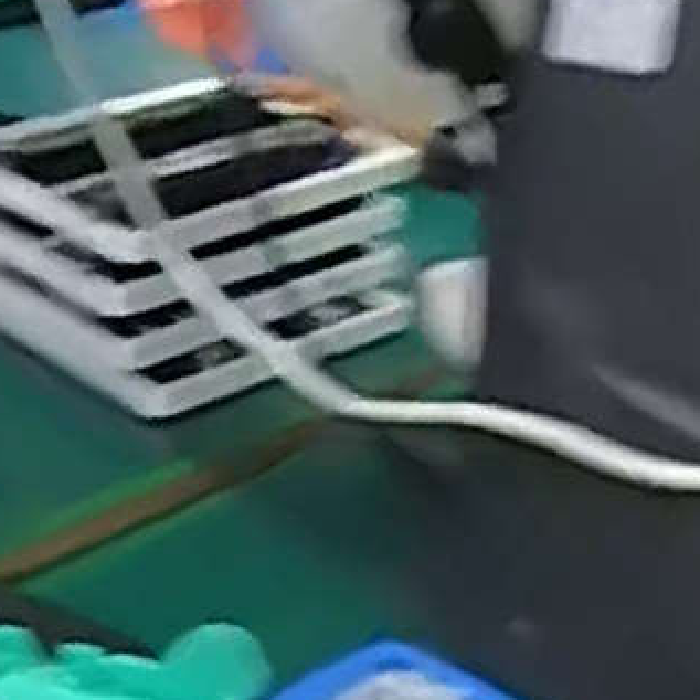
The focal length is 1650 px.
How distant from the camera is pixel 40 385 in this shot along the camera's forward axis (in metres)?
0.93

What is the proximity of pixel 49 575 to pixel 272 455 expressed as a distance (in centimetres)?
15.6

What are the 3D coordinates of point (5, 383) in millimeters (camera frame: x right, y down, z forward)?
(-193, 19, 918)

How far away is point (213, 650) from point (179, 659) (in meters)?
0.01

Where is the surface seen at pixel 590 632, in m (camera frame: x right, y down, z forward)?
(0.088, 0.104, 0.605)

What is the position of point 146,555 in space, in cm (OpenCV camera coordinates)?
(-10.4, 10.5, 83.9)

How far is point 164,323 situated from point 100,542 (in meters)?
0.15

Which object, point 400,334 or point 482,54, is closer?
point 482,54

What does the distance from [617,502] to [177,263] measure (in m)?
0.44

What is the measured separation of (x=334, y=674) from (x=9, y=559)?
10.48 inches

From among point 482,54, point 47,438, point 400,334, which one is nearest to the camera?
point 482,54

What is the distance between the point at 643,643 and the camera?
58.7cm

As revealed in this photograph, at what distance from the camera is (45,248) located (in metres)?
1.00

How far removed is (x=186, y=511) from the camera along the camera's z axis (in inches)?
34.12

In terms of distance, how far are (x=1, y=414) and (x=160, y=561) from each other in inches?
5.55

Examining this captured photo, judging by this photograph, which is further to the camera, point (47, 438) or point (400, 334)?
point (400, 334)

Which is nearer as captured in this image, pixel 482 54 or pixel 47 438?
pixel 482 54

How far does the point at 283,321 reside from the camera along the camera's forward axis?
1014 mm

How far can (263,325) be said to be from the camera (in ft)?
3.29

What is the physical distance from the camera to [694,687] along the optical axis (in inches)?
22.79

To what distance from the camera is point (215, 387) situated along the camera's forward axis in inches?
38.41

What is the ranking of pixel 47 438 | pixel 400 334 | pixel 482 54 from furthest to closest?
pixel 400 334, pixel 47 438, pixel 482 54

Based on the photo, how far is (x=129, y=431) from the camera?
3.037ft
